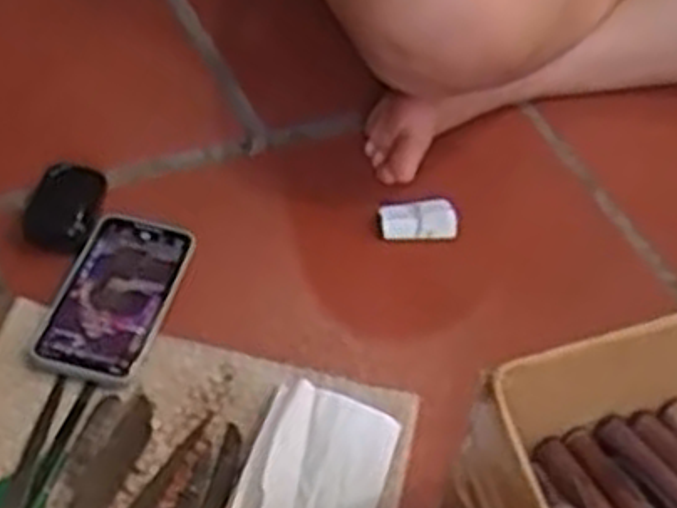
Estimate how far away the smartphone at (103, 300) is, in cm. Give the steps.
Edges: (150, 221), (79, 379)
Real size across the view ~ 13.1 cm
Apparent size = sqrt((150 - 79)**2 + (379 - 221)**2) = 173 px
Focal length ~ 1160 px
Depth = focal length * real size / apparent size = 1160 * 13.1 / 173 = 87.8 cm
